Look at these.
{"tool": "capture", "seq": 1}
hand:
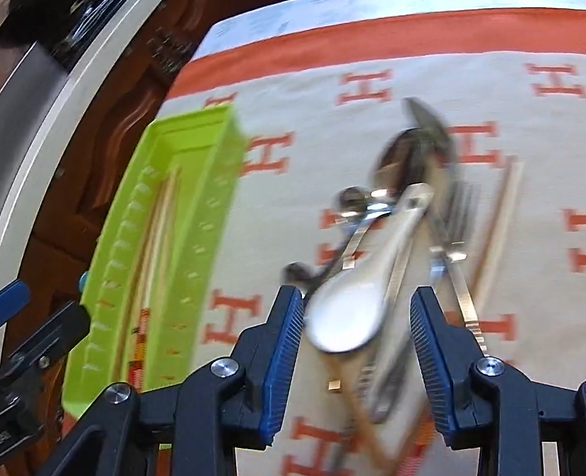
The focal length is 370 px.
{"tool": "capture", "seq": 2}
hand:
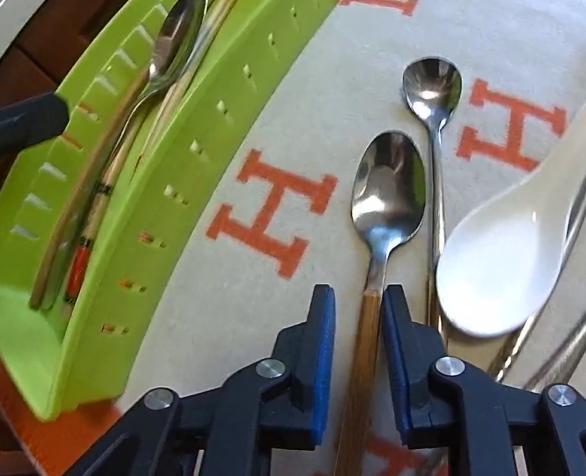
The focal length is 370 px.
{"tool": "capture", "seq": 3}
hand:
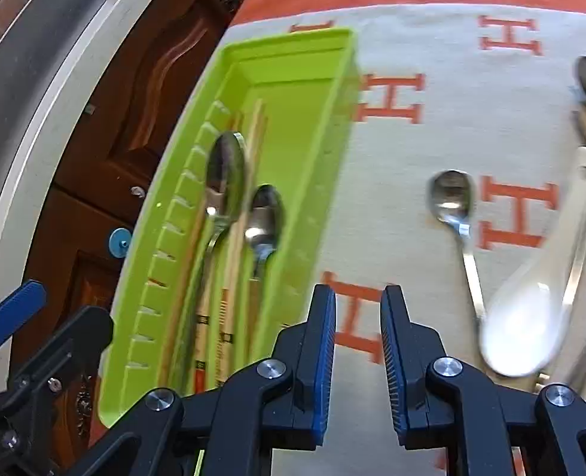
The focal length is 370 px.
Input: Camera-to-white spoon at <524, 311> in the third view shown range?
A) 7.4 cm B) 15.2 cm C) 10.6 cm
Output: B
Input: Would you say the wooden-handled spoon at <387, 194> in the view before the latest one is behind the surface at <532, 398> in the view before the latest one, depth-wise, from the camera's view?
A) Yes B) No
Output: A
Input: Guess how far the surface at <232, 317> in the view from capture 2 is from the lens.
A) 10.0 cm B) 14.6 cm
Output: B
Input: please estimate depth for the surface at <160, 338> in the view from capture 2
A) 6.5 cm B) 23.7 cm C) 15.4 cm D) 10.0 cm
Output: C
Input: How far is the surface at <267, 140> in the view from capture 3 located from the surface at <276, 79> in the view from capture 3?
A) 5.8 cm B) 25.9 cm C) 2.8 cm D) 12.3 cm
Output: A
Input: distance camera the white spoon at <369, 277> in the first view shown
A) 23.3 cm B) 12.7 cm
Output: A
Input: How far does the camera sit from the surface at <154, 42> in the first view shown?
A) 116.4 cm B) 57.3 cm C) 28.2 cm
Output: B
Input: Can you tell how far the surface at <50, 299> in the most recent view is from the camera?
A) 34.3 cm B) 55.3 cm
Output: A
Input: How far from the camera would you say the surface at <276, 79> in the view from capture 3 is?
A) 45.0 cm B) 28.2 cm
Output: B
